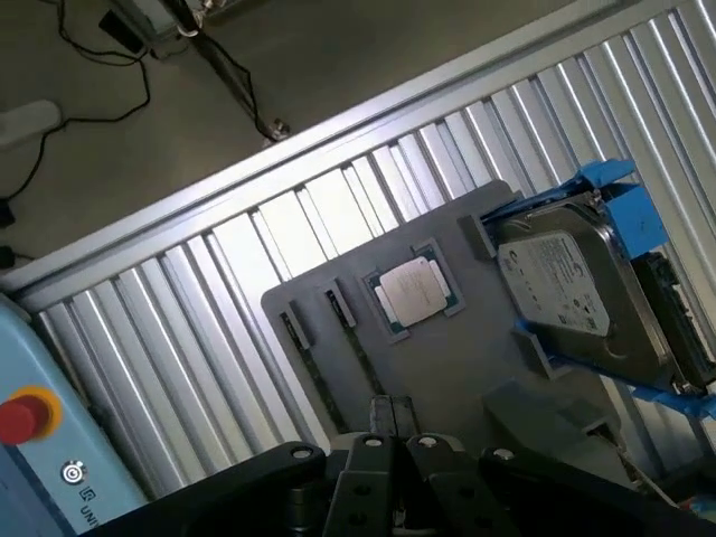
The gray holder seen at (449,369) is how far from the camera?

approx. 33.2 cm

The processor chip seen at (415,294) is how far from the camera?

approx. 31.8 cm

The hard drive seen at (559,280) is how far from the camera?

approx. 24.2 cm

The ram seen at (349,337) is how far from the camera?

approx. 33.2 cm

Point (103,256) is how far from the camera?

approx. 34.3 cm

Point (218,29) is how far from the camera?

approx. 116.0 cm

